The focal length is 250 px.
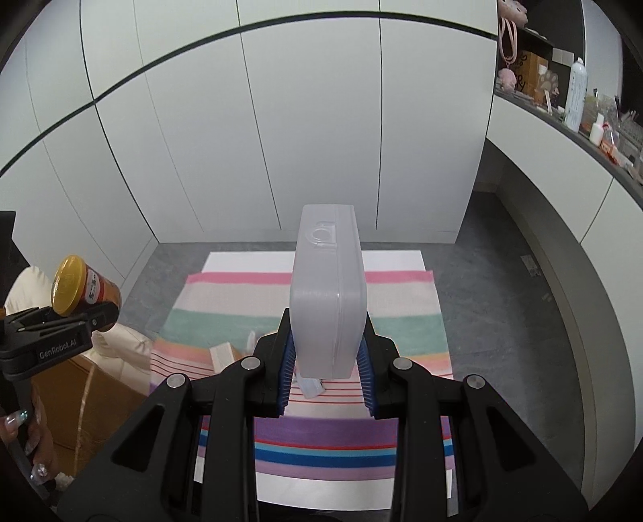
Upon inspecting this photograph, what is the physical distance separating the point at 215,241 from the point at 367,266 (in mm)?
1078

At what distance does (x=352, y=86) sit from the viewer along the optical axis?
70.9cm

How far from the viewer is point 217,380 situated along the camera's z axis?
0.070 meters

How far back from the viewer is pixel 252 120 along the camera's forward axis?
0.825 m

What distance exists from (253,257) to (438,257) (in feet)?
3.007

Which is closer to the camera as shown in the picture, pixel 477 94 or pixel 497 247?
pixel 477 94

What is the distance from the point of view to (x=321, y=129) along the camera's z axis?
843 mm

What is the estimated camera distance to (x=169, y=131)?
2.779ft

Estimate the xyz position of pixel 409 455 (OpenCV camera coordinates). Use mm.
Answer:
(20, 46, 40)

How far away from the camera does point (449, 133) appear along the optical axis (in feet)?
2.557

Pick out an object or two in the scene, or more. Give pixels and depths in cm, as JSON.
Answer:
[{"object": "translucent box", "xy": [327, 296], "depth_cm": 8.7}]

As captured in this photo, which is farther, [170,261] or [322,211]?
[170,261]

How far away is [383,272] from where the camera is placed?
537 millimetres

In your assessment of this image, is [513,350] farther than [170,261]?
No

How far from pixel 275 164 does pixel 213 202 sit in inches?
16.05

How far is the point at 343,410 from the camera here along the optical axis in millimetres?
343

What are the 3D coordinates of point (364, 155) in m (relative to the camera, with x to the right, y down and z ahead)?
(0.165, -0.381, 0.907)

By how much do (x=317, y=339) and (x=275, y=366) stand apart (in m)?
0.023
